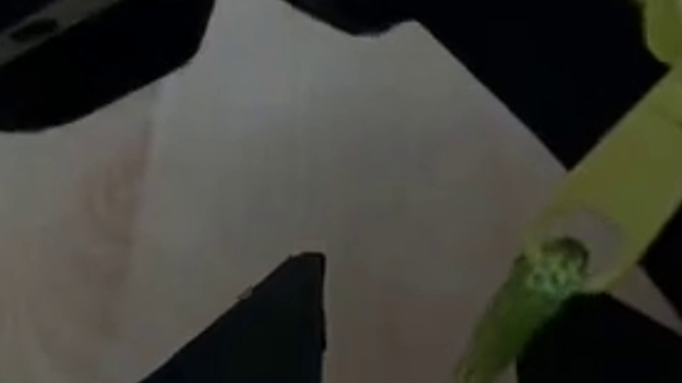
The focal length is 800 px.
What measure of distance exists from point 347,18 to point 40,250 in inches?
5.16

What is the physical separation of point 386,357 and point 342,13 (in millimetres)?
112

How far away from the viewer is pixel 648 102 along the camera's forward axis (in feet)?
0.24

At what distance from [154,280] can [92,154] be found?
0.04 metres

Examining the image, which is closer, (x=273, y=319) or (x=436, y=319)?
(x=273, y=319)

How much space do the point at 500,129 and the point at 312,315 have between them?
13.6 centimetres

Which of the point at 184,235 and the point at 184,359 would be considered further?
the point at 184,235

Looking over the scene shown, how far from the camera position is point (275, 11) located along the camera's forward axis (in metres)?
0.23

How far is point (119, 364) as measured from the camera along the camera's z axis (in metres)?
0.18

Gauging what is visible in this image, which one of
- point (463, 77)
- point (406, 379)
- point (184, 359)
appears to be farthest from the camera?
point (463, 77)

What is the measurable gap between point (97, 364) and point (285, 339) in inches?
4.41

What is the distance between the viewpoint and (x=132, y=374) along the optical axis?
0.18 meters

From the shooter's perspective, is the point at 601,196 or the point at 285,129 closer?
the point at 601,196

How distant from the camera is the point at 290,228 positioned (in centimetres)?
19.6

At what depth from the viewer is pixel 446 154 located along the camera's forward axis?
20.9cm

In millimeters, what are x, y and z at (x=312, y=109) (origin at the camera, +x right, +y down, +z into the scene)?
(-8, -22, 214)

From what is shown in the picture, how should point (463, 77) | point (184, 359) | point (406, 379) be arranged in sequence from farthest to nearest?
1. point (463, 77)
2. point (406, 379)
3. point (184, 359)

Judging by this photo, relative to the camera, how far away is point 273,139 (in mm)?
208

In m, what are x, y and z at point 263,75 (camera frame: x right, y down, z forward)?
(-0.021, -0.032, 0.218)

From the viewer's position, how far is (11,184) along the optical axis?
0.20 meters

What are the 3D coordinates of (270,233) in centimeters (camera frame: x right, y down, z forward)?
(-1.7, 1.0, 19.6)

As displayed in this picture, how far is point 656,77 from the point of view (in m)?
0.07
